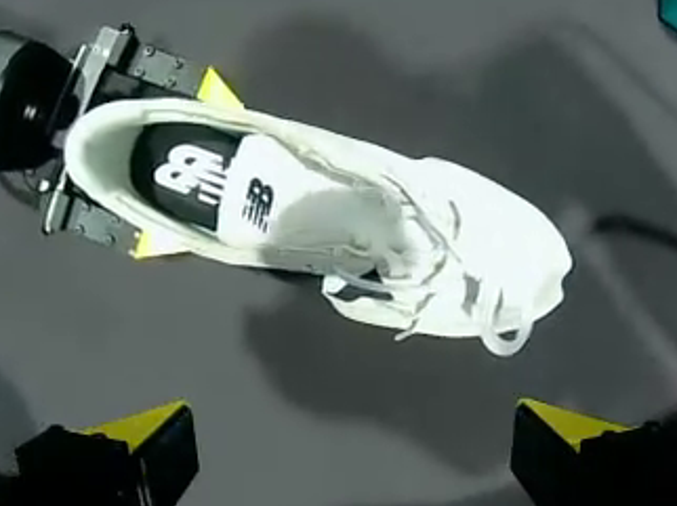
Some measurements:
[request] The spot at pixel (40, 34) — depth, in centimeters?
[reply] 28.3 centimeters
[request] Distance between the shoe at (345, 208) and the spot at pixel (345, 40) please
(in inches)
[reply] 5.9 inches
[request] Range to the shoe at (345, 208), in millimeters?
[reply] 201 millimeters
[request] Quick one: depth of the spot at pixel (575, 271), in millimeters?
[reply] 296 millimeters
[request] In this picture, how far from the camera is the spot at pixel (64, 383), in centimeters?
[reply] 31.1 centimeters
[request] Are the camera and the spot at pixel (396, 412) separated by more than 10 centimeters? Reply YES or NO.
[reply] YES
